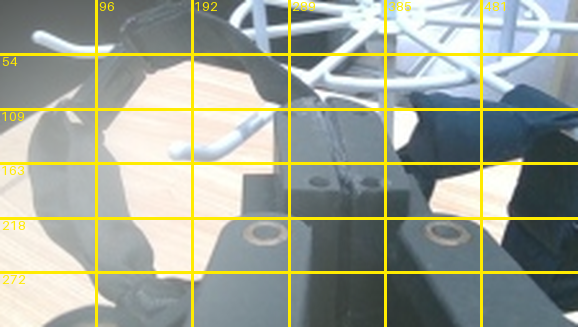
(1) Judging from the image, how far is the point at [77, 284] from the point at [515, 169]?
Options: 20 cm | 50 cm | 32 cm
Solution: 32 cm
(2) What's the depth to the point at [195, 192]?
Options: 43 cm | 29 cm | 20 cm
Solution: 43 cm
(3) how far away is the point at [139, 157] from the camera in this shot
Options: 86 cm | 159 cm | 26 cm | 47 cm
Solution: 47 cm
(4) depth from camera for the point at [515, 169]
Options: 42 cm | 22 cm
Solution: 42 cm
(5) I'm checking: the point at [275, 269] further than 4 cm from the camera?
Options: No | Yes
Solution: Yes
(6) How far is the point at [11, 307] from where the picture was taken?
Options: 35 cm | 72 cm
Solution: 35 cm
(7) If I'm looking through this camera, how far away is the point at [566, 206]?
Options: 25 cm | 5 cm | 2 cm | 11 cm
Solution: 11 cm
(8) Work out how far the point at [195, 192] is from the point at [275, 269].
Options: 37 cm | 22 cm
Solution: 37 cm
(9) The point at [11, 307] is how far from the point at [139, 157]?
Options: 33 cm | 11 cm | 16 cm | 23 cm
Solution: 16 cm
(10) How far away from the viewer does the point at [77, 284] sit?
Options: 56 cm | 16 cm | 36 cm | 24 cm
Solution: 36 cm
